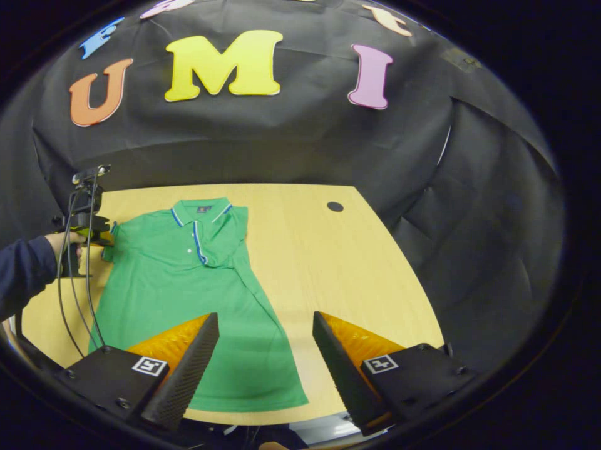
Q: Which is closer: the shirt at (186, 280), point (265, 138)?
A: the shirt at (186, 280)
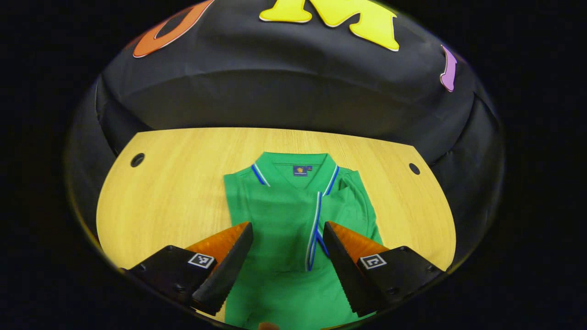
Q: Which is closer: the small dark-blue woven neck label at (302, 170), point (228, 191)?
A: point (228, 191)
